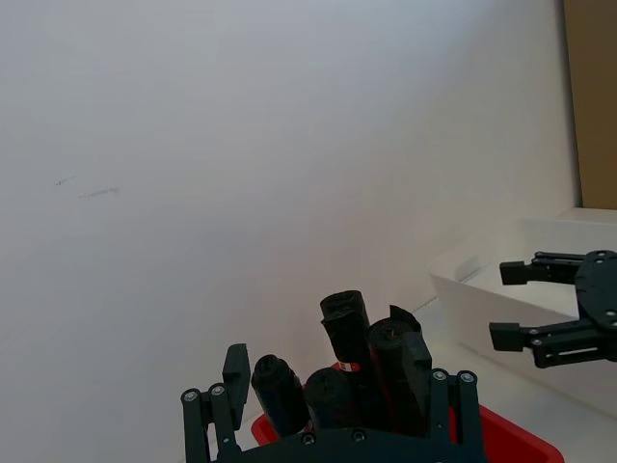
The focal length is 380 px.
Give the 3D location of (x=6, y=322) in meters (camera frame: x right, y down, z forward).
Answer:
(-0.305, 0.097, 0.378)

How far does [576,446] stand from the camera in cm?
34.9

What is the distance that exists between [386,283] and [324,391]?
34.1 centimetres

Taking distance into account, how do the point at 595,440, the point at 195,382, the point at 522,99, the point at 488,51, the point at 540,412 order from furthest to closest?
the point at 522,99, the point at 488,51, the point at 195,382, the point at 540,412, the point at 595,440

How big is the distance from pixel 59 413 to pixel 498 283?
1.965ft

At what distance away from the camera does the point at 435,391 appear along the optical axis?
0.486ft

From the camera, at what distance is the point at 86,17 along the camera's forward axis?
38.5cm

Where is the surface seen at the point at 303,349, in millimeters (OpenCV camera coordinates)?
(-10, 177, 544)

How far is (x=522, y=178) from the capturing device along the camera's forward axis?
2.403ft

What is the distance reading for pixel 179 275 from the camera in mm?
453

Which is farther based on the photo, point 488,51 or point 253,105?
point 488,51

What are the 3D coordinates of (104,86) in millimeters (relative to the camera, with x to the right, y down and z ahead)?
(-218, -148, 399)

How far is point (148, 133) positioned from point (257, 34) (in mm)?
183

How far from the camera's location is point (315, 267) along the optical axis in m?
0.539

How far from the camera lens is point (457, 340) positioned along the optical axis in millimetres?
518

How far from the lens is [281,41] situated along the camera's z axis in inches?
19.03

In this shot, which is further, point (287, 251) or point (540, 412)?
point (287, 251)

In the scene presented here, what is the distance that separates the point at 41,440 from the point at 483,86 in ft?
2.619

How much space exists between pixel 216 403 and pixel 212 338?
347mm

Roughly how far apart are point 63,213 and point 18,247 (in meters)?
0.051

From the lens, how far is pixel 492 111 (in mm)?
676

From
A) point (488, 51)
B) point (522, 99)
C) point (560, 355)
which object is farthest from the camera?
point (522, 99)

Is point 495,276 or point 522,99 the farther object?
point 522,99
